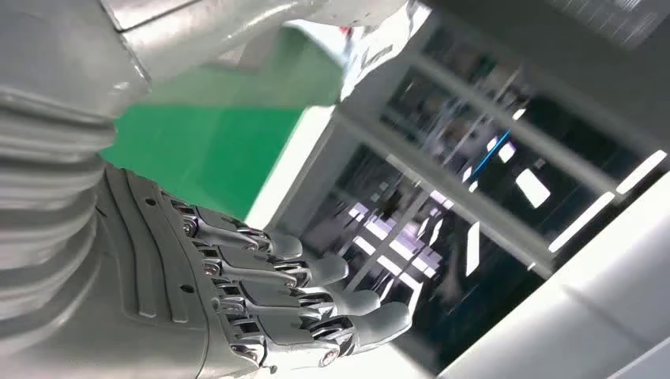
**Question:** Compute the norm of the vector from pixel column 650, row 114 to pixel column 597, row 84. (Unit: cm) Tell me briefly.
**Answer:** It's about 4.0 centimetres.

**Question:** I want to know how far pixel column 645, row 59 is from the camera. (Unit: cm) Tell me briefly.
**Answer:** About 22.8 centimetres from the camera.

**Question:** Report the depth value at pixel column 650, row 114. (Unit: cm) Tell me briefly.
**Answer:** About 23.3 centimetres.

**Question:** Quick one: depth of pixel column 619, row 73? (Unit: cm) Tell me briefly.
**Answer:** About 23.5 centimetres from the camera.

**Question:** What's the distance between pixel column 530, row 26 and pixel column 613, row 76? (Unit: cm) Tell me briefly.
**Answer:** approx 6.7 centimetres

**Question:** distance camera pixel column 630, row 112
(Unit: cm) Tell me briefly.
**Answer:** About 23.7 centimetres.

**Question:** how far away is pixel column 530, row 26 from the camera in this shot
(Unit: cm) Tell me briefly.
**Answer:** Its depth is about 24.7 centimetres.

